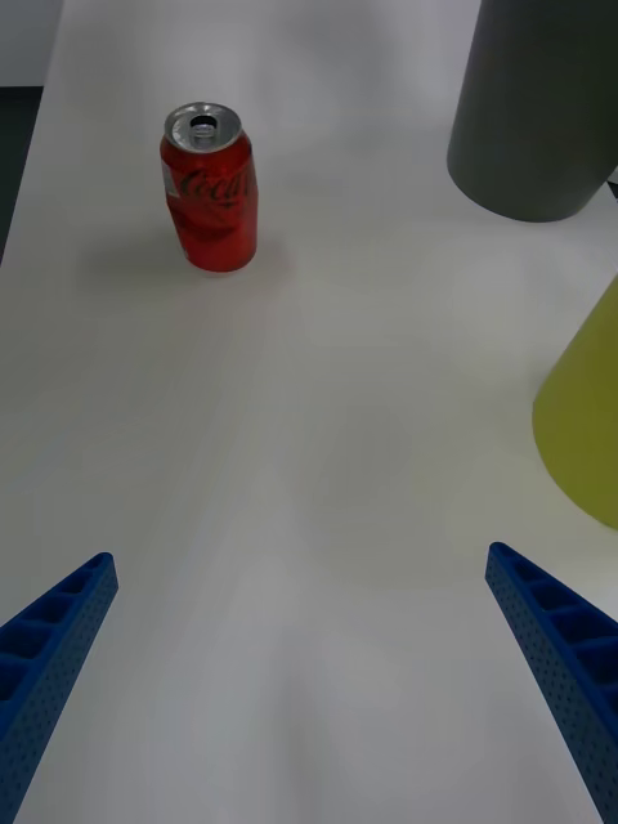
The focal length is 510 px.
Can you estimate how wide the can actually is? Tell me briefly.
6.8 cm or so.
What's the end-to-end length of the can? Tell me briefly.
Roughly 12.7 cm at its longest.
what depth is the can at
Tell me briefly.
It's roughly 35.1 cm from the lens.
